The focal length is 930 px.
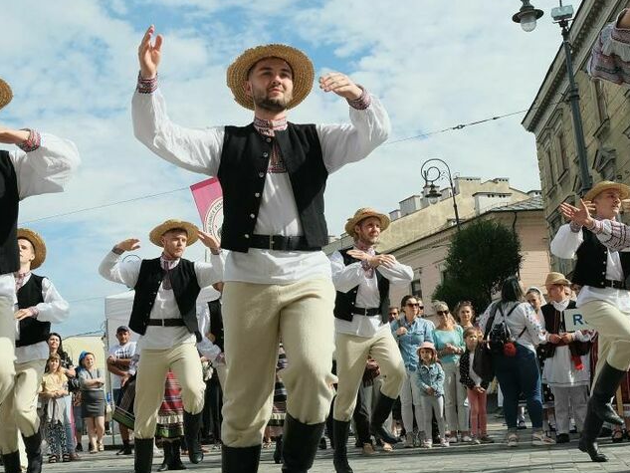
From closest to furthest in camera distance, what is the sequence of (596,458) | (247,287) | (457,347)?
(247,287) < (596,458) < (457,347)

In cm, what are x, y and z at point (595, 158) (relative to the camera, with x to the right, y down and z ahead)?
(1017, -281, 3366)

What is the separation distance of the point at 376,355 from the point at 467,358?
4.63 meters

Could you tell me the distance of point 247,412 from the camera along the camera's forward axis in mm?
4201

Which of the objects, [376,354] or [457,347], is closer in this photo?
[376,354]

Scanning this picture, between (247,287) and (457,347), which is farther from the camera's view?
(457,347)

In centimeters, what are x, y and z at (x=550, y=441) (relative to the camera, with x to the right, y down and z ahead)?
(284, 247, 1112)

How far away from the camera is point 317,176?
4.52 meters

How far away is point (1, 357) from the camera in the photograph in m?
4.82

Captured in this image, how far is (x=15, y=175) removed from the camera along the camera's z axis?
4.81 m

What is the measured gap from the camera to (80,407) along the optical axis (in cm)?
2100

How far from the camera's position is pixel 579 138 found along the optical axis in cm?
1913

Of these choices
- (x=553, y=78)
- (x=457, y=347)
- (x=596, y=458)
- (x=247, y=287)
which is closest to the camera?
(x=247, y=287)

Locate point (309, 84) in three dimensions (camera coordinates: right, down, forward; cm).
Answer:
(-3, -85, 519)

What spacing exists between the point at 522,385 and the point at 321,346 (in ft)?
26.8

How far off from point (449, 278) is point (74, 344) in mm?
21318

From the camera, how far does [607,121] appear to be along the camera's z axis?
32.6 metres

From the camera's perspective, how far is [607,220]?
19.4ft

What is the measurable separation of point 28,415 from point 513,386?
6.11 metres

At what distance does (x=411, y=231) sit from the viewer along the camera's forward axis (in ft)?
225

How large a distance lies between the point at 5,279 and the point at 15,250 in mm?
170

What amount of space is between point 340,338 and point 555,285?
416 centimetres

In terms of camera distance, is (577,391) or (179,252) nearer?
(179,252)
